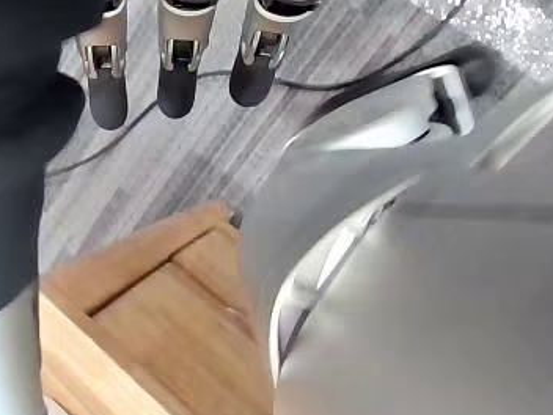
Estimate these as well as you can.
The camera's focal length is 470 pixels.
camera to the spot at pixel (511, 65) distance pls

Roughly 55.4cm

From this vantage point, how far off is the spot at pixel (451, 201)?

Roughly 16.2cm

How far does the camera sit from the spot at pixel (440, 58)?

Roughly 56.3cm

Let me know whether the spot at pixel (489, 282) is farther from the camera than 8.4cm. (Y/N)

Y

